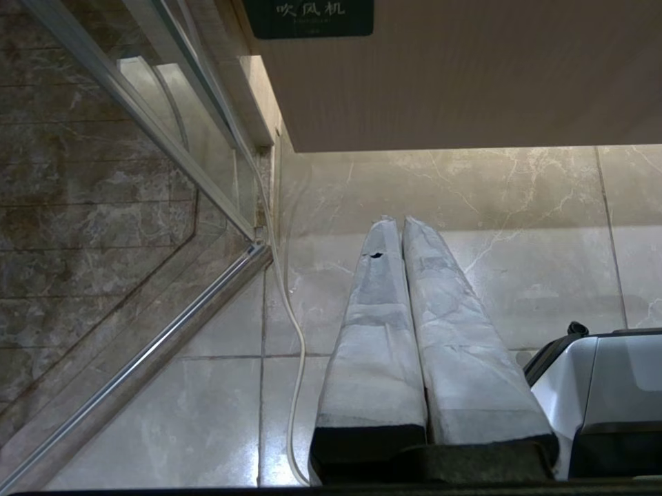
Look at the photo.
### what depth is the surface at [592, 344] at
0.424 meters.

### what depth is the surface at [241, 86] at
0.548 meters.

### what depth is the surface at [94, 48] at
0.288 meters.

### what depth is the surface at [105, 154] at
0.729 meters.

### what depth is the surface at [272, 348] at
0.648 meters.

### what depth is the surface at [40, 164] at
0.732 meters.

